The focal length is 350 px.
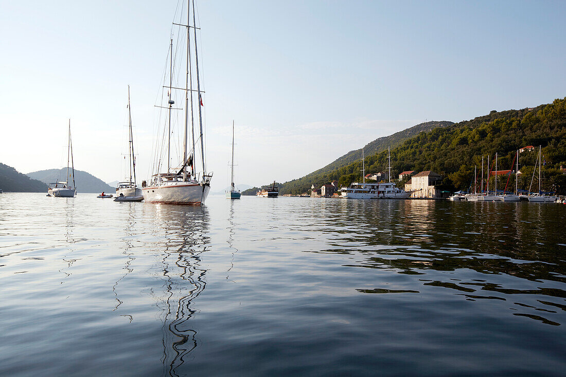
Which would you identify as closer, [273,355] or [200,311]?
[273,355]

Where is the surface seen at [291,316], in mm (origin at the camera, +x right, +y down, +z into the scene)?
(132, 1989, 5461)

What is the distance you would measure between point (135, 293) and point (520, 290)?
7628 millimetres

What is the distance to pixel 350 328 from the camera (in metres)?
4.93

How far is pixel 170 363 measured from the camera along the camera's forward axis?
12.5 ft

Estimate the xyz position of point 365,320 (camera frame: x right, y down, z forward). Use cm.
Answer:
(123, 198, 525)

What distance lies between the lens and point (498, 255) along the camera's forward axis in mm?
11141

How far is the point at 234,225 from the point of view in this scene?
2166 cm

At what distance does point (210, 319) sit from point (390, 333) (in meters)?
2.58

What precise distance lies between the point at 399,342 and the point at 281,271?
184 inches

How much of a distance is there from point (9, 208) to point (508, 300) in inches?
1913

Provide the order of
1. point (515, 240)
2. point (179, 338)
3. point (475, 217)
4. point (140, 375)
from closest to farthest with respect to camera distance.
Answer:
point (140, 375)
point (179, 338)
point (515, 240)
point (475, 217)

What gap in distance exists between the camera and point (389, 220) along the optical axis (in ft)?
86.0

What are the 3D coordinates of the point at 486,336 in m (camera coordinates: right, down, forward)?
(2.71, 1.97, 4.67)

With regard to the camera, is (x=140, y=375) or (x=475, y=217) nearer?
(x=140, y=375)

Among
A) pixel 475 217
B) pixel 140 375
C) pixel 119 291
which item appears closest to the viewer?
pixel 140 375

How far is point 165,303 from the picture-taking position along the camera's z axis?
19.7 ft

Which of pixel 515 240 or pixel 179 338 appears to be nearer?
pixel 179 338

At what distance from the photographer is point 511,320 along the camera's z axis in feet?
17.4

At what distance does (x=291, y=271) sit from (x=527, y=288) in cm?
510

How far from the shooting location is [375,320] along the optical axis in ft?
17.3

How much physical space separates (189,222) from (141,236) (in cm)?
688

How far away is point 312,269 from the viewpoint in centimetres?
906
